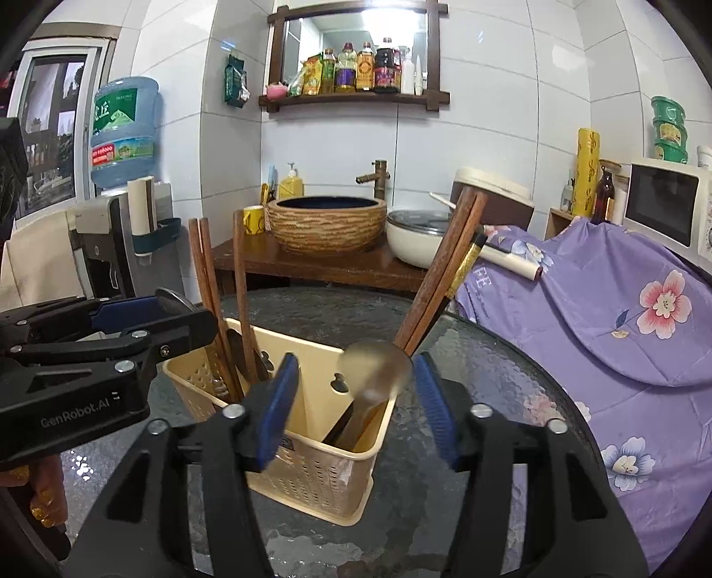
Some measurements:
What distance is pixel (183, 194) from the camera at?
1. 1534 millimetres 2. 794 millimetres
Answer: 2
So how far away from us is pixel (580, 347) in this picture?
1. 455 millimetres 2. 894 millimetres
Answer: 1
Need the farther of pixel (134, 273) and pixel (262, 74) from the camera.
1. pixel (262, 74) 2. pixel (134, 273)
Answer: 1
what is distance of pixel (424, 215) to the camera
1. 488 millimetres 2. 1210 millimetres 3. 768 millimetres
Answer: 3
What's the camera's distance to pixel (319, 401)?
1. 803 millimetres 2. 394 millimetres 3. 194 millimetres
Answer: 3
